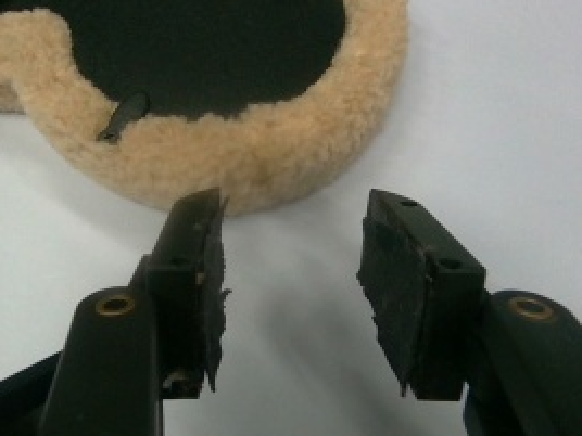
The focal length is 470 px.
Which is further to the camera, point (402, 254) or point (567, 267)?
point (567, 267)

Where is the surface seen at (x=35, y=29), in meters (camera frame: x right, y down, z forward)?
(-0.080, -0.059, 0.140)

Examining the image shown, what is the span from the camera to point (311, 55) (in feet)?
0.475

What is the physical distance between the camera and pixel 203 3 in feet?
0.504

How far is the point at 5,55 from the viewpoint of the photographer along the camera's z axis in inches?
5.31

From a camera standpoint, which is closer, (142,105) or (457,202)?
(142,105)

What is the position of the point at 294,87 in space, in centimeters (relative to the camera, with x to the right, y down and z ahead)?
(0.1, -3.8, 13.9)

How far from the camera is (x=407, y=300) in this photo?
8.1 centimetres

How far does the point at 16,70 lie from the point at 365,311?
0.411 feet

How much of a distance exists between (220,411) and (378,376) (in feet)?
0.141

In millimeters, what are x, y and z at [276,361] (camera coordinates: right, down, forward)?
(-4, 39, 129)

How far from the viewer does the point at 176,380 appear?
7.6cm

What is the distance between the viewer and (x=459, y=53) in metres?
0.183

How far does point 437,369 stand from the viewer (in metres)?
0.079

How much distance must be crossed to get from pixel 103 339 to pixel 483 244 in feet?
0.395

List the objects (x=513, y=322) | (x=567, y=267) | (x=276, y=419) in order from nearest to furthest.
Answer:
(x=513, y=322) → (x=276, y=419) → (x=567, y=267)

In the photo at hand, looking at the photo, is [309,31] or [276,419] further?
[309,31]

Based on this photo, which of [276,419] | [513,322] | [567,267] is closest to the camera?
[513,322]

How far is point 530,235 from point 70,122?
140mm

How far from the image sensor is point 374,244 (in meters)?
0.098

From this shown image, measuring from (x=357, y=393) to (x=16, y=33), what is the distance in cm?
14.7

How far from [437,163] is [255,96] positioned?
0.215 feet

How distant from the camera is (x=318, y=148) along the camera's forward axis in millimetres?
130
